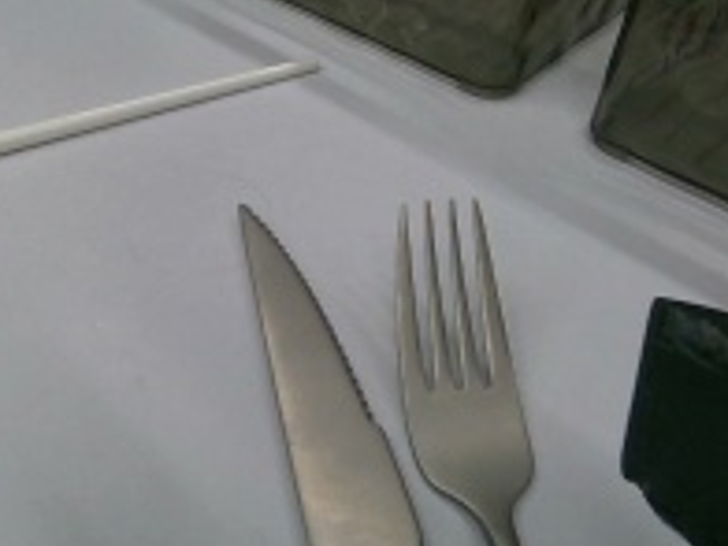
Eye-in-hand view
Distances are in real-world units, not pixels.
Q1. What distance is there between the spot at pixel (443, 395) and the spot at pixel (577, 5)?
A1. Just about 5.4 in.

Q2. how far apart the spot at pixel (510, 295) and the spot at pixel (53, 358)
A2. Straight line: 4.2 in.

Q3. Checking: how far is the spot at pixel (369, 46) from my camera right now?
A3. Looks like 10.5 in.

Q4. From where the camera is, is the spot at pixel (577, 5) the more distant one compared to the spot at pixel (443, 395)? Reply YES or NO.
A4. YES.

Q5. Which one is closer to the lens, the spot at pixel (358, 235) or the spot at pixel (53, 358), in this image?
A5. It's the spot at pixel (53, 358).

Q6. what is distance of the spot at pixel (27, 273) to the camera
A6. The camera is 7.6 in from the spot at pixel (27, 273).

